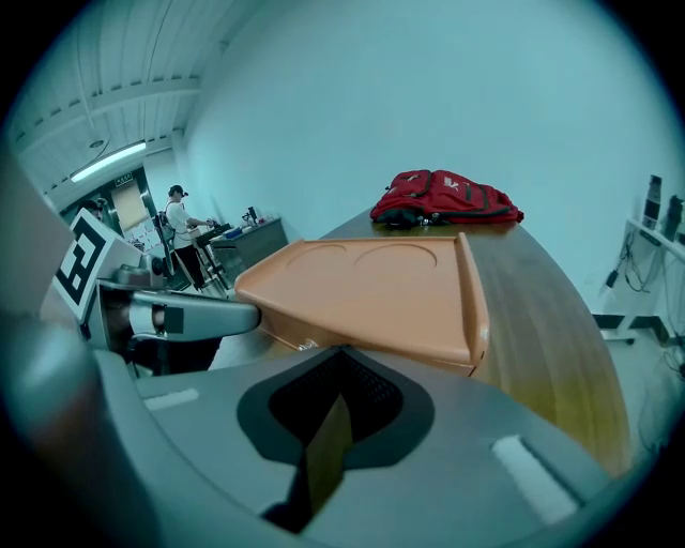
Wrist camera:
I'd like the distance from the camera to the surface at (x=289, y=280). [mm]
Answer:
approx. 163 mm
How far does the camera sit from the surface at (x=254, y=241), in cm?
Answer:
approx. 121.3 cm
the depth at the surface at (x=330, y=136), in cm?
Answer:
approx. 77.1 cm
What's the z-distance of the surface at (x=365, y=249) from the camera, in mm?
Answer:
approx. 180 mm
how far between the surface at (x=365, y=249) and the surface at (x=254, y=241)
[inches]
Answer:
approx. 51.2 in
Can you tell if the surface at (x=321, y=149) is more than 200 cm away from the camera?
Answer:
no
